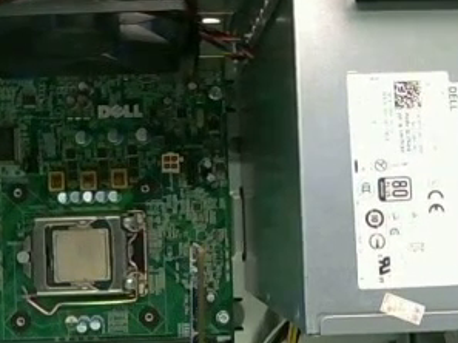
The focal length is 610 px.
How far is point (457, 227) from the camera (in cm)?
21.9
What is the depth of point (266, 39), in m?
0.275
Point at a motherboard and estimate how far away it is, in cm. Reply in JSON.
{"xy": [25, 234], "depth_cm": 35.8}
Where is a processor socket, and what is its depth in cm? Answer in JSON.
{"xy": [93, 254], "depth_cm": 35.4}
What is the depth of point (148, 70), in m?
0.310
